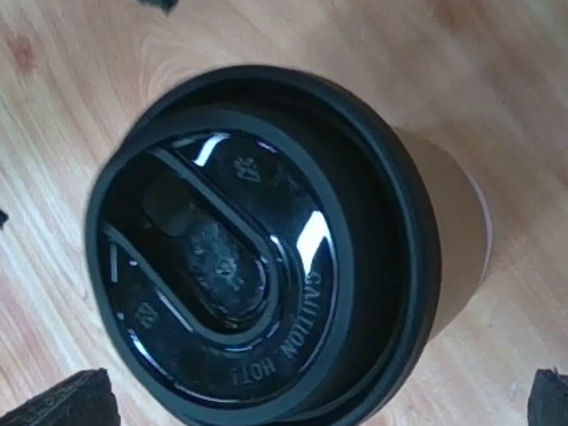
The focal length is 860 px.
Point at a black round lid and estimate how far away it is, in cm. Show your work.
Location: (260, 218)
Opposite edges: (172, 93), (358, 420)
Span in the image = √((358 − 172)² + (420 − 93)²) = 376 px
True span ≈ 8.3 cm
Depth = focal length × true span ÷ span in the image = 860 × 8.3 ÷ 376 = 19.0 cm
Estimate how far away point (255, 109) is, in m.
0.18
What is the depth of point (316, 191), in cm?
16.9
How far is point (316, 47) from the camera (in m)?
0.28
